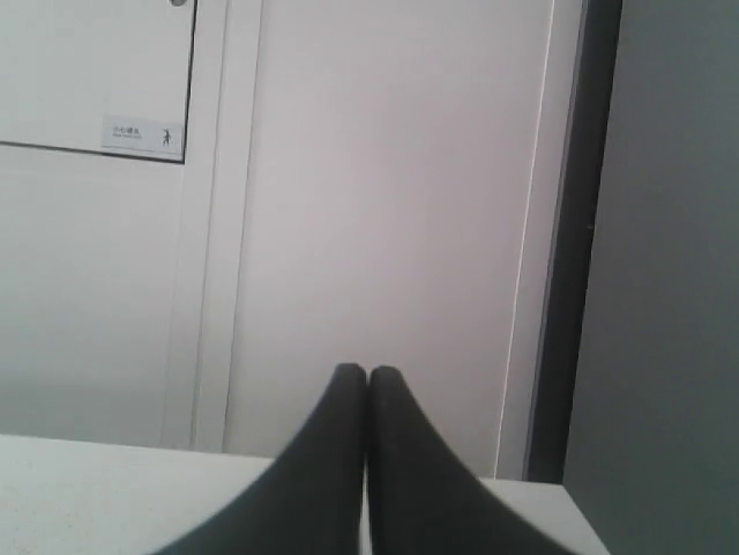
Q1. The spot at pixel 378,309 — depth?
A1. ~1112mm

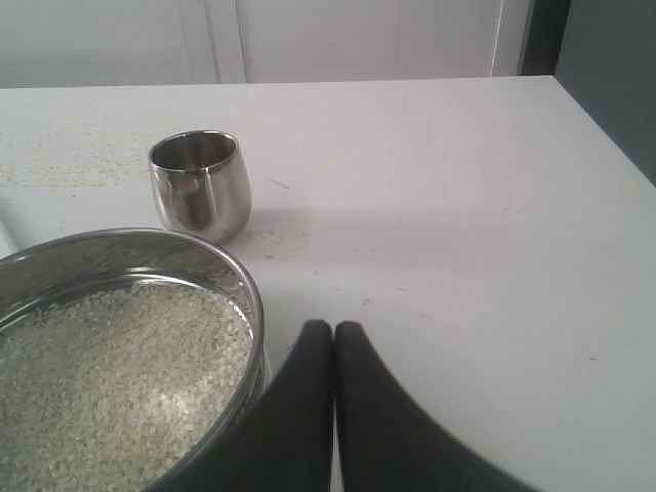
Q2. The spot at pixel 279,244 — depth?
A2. ~405mm

